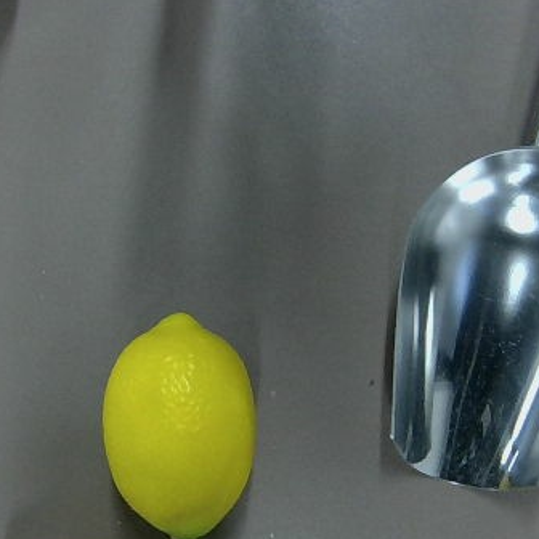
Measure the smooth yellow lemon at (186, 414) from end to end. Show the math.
True size ≈ 7.5 cm
Endpoints: (128, 500), (232, 348)
Size in pixels = sqrt((232 - 128)^2 + (500 - 348)^2) = 184 px
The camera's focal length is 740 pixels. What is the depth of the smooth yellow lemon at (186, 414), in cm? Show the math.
Depth = focal length * true size / size in pixels = 740 * 7.5 / 184 = 30.2 cm
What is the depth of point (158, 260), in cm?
36.2
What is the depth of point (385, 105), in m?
0.362
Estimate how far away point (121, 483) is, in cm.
30.0
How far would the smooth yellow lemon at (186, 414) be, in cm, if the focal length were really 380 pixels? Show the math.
Depth = focal length * true size / size in pixels = 380 * 7.5 / 184 = 15.5 cm
